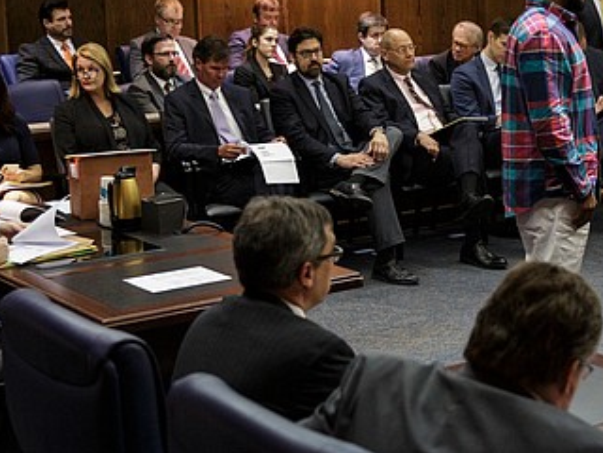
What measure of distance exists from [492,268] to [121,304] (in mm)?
3714

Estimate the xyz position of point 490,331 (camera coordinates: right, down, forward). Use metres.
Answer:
(0.26, 0.15, 1.99)

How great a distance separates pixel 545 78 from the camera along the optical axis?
14.9 ft

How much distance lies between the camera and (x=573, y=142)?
15.1ft

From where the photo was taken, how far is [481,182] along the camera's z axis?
7.41 metres

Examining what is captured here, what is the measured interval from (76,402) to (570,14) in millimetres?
2765

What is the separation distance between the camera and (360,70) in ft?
27.9

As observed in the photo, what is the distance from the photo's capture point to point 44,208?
16.6ft

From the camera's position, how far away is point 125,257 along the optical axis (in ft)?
14.3

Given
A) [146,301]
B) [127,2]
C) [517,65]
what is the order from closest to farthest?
[146,301] < [517,65] < [127,2]

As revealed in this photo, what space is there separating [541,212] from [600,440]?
118 inches

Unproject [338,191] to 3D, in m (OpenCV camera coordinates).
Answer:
(0.18, -0.17, 7.03)

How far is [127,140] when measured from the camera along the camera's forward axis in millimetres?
6431

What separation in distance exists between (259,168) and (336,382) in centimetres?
439

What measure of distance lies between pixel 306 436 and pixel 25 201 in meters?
3.61

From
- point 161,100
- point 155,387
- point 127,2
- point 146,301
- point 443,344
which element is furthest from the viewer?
point 127,2

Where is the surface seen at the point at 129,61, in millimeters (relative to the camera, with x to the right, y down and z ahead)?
(-1065, -1026, 9170)

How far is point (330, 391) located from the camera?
2593 millimetres

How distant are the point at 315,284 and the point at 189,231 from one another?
1992mm

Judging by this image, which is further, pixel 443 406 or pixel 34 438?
pixel 34 438

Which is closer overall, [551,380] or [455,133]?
[551,380]

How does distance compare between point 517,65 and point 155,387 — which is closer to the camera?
point 155,387

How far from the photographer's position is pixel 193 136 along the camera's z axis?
6.96m
